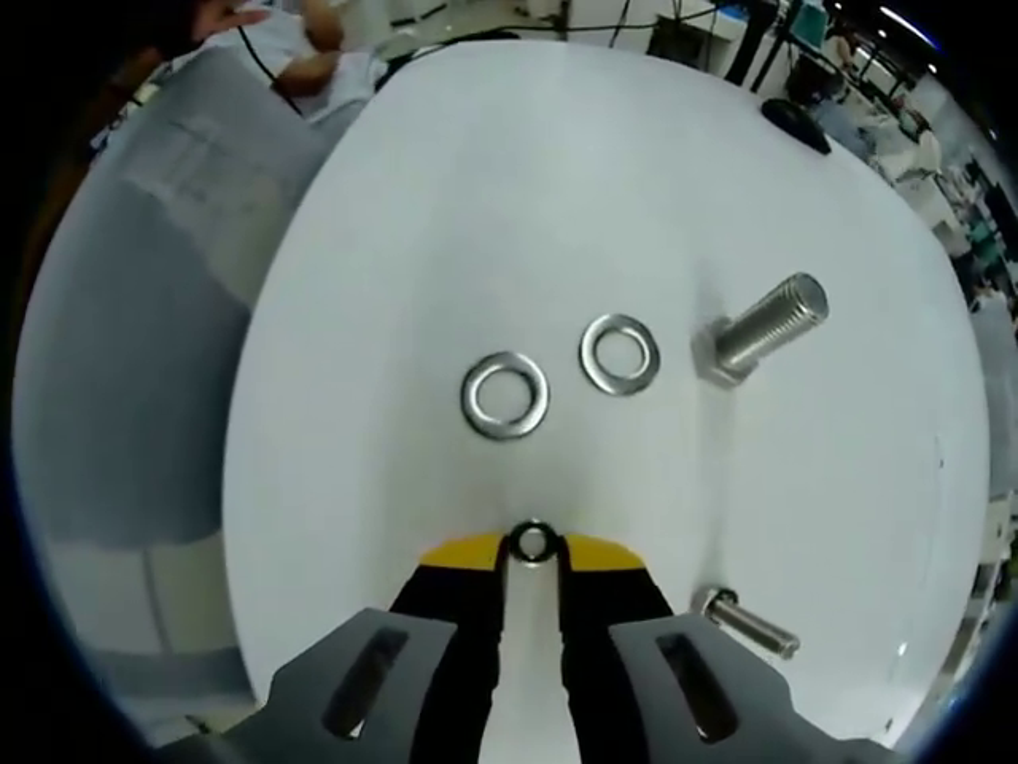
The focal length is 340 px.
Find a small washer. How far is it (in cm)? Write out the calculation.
Pixel: (493, 428)
Edge pixels: (462, 396), (549, 396)
Size in pixels = 549 − 462 = 87 px
Real size ≈ 3.4 cm
Depth = focal length × real size / size in pixels = 340 × 3.4 / 87 = 13.3 cm
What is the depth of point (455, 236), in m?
0.151
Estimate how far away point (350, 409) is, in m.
0.131
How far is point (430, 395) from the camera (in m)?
0.132
